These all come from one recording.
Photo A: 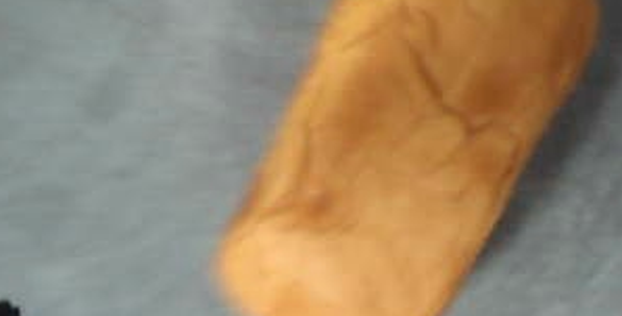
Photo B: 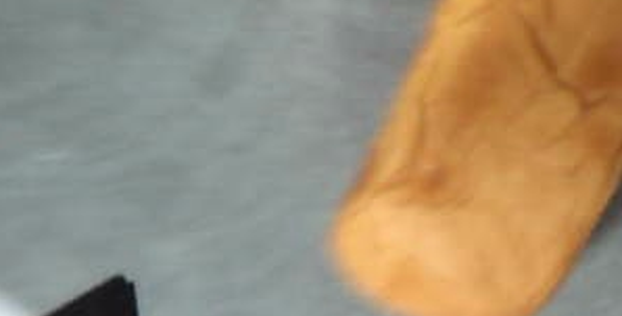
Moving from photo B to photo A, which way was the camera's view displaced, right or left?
right

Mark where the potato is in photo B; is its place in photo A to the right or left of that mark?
left

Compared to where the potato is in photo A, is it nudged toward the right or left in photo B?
right

